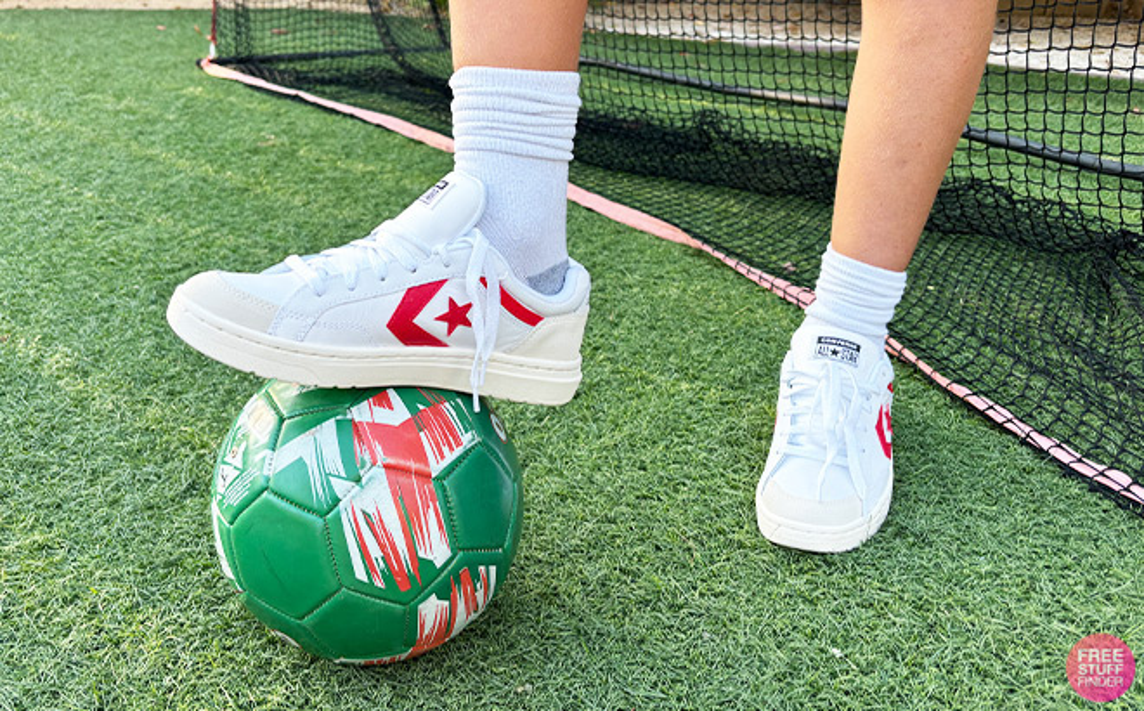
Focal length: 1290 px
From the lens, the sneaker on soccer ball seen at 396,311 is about 85.7 cm away.
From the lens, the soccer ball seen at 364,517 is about 81.3 cm away.
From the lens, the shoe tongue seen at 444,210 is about 87.6 cm away.
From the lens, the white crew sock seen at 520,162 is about 89.8 cm away.
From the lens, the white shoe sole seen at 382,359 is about 85.0 cm away.
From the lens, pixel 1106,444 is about 111.6 cm away.
